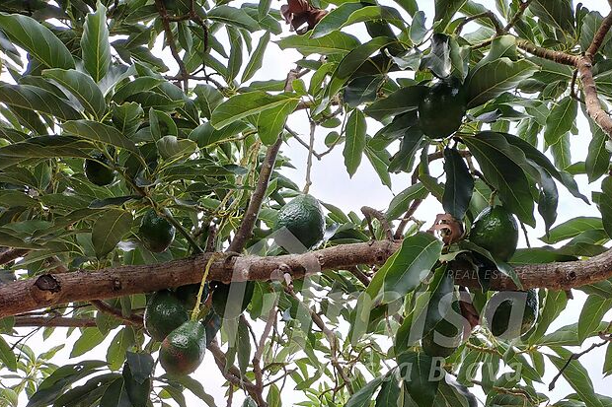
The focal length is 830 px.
Q: Camera distance of the tree branch @ 260,185? Answer in centimeters. Number only.
A: 112.5
